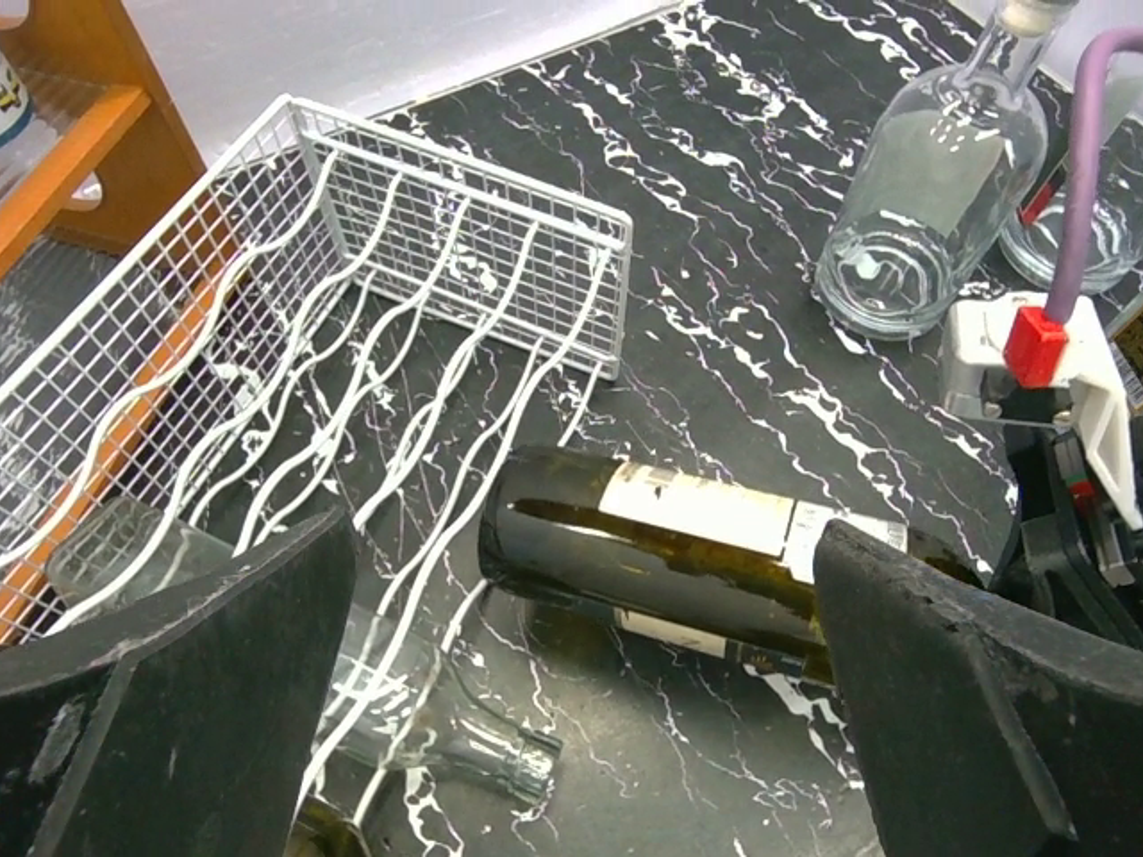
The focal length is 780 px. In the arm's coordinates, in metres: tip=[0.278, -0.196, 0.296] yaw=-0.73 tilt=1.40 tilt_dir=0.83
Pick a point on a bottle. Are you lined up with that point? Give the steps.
Bottle: at (949, 165)
Going straight down, the gripper lands at: (559, 741)
Error right in the image ≈ 0.199 m
Error up in the image ≈ 0.267 m
Image right, in the arm's axes = (cos(yaw), sin(yaw)) = (cos(-0.73), sin(-0.73)) = (0.745, -0.667)
Image up, in the arm's axes = (-sin(yaw), cos(yaw)) = (0.667, 0.745)
Move = error right × image right + error up × image up = 0.199 × (0.745, -0.667) + 0.267 × (0.667, 0.745) = (0.326, 0.066) m
New position = tip + move = (0.278, -0.196) + (0.326, 0.066) = (0.604, -0.130) m
Distance to move = √(0.326² + 0.066²) = 0.333 m
Lined up (within 0.02 m)? 0.333 ≥ 0.02, so no
